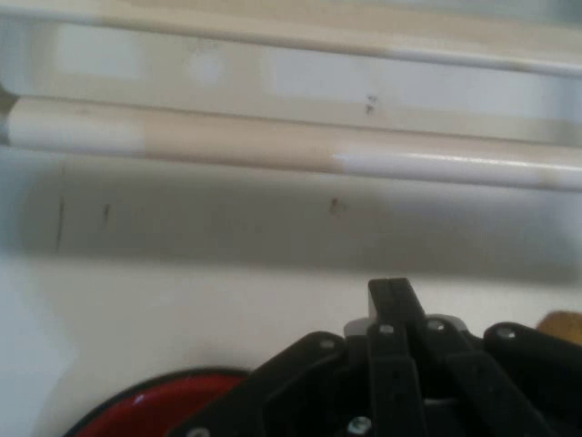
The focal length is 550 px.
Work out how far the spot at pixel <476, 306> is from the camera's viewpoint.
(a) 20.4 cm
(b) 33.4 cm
b

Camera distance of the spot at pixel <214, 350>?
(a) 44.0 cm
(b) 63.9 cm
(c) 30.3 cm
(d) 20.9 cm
c

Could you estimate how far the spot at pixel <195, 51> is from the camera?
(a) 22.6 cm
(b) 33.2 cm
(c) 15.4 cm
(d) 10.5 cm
b

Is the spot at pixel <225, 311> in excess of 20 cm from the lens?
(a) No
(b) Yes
b

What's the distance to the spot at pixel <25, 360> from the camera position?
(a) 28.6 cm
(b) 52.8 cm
a

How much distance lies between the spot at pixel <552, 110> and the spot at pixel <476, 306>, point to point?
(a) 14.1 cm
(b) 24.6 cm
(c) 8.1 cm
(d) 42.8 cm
a

